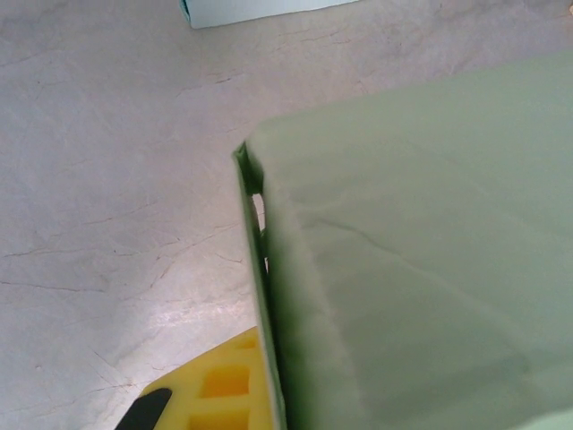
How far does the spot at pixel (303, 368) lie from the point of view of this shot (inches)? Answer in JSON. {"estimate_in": 2.7}
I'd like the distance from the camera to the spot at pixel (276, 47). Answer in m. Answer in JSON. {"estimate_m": 0.198}
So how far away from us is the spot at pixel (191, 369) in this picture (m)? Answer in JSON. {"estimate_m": 0.069}
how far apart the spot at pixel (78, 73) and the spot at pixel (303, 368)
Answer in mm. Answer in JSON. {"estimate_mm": 190}
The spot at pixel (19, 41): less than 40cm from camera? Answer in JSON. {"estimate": true}
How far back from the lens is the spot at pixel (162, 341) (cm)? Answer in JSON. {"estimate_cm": 22.5}
